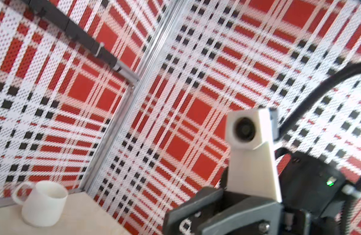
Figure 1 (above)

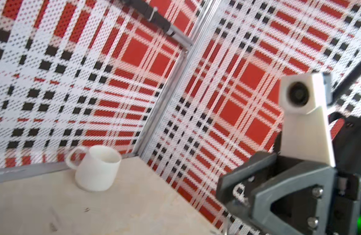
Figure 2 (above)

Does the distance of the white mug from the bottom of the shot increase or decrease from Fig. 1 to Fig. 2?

increase

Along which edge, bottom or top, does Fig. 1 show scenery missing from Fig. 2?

top

